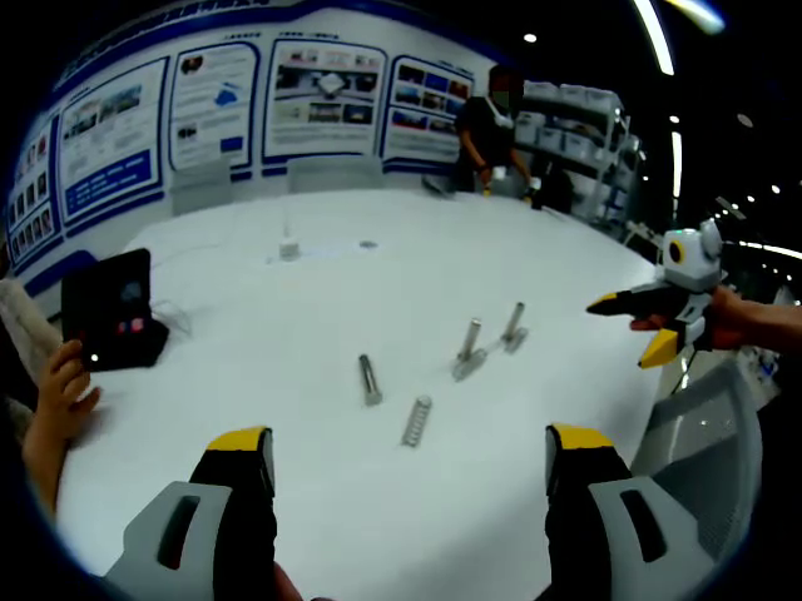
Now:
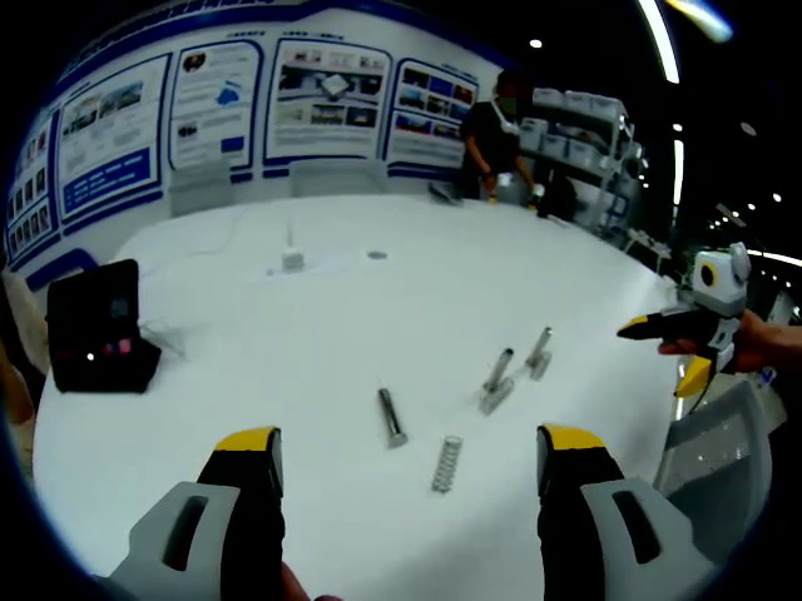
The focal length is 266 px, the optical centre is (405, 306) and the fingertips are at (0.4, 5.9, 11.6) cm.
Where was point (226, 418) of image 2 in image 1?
[226, 393]
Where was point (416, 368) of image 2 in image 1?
[395, 339]
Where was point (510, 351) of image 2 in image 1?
[477, 323]
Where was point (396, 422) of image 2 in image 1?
[374, 382]
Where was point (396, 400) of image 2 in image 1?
[375, 365]
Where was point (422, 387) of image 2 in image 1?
[400, 355]
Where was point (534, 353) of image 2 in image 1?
[509, 328]
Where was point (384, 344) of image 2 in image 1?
[368, 320]
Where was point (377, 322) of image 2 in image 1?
[364, 301]
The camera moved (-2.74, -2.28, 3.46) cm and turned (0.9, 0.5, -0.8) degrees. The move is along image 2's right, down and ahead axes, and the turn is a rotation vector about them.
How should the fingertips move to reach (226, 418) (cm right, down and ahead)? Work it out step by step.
In image 1: (226, 393)
Lens distortion: too large to triangulate
Depth ≈ 19.1 cm
Right of the camera ≈ -16.7 cm
Down from the camera ≈ 10.5 cm
Offset = (right, down, depth) - fingertips = (-16.7, 10.5, 19.1) - (0.4, 5.9, 11.6) = (-17.1, 4.6, 7.5) cm
Between the fingers? no
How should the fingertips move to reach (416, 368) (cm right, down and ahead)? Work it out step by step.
In image 1: (395, 339)
Lens distortion: small
Without the rotation = (395, 339) rotated by (-0.9, -0.5, 0.8) degrees = (392, 343)
Shift in y = 343 - 368 = -25 px
Pixels from centre = 343 - 306 = 37 px
Depth = (focal length · move down - pixels from centre · move ahead) / shift = (266 · (-2.28) - 37 · 3.46) / (-25) = (-606.48 - 128.02) / (-25) = -734.5 / (-25) = 29.4 cm
Right of the camera ≈ 1.3 cm
Down from the camera ≈ 7.0 cm
Offset = (right, down, depth) - fingertips = (1.3, 7.0, 29.4) - (0.4, 5.9, 11.6) = (0.9, 1.1, 17.8) cm
Between the fingers? no
